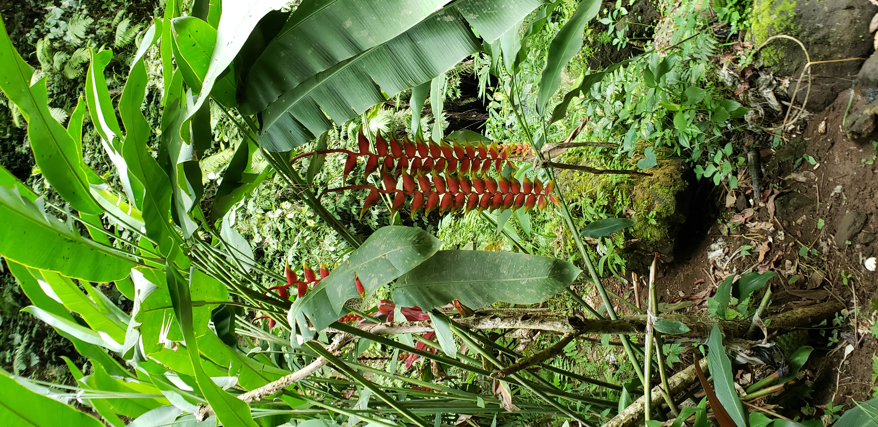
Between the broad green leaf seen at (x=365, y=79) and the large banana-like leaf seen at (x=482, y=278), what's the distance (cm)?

About 47.2 cm

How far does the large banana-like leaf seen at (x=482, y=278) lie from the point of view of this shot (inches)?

About 41.5 in

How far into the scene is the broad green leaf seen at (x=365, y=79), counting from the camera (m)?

About 1.130 m

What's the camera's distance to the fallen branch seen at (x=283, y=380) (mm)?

About 1271 mm

